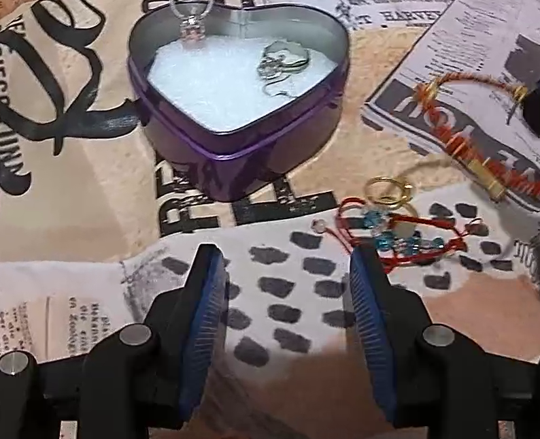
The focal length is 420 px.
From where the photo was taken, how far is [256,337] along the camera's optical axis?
0.133 metres

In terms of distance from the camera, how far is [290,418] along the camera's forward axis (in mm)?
115

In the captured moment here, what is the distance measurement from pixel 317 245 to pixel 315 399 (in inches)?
2.30

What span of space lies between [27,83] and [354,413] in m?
0.230

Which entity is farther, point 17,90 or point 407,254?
point 17,90

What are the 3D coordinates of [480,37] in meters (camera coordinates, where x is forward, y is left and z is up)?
(0.227, -0.137, 0.113)

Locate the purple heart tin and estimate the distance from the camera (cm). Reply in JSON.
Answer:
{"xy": [239, 94], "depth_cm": 16.3}

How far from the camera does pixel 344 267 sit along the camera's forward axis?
150 mm

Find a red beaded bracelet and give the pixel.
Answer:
(397,234)

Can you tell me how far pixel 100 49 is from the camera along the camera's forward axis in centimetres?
21.3

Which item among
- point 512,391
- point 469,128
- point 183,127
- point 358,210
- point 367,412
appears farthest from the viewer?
point 469,128

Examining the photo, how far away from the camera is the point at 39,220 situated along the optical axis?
0.562 ft

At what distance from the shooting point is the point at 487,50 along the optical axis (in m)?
0.219

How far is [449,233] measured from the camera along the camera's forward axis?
0.161 metres

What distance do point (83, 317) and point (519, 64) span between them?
0.269 metres

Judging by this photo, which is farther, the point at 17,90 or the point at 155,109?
the point at 17,90

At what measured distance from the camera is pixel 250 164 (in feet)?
0.492

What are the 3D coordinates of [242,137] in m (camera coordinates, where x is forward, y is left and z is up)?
(0.141, 0.009, 0.028)

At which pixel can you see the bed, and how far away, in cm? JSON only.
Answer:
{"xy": [16, 258], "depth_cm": 15.3}

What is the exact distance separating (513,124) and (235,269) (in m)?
0.162
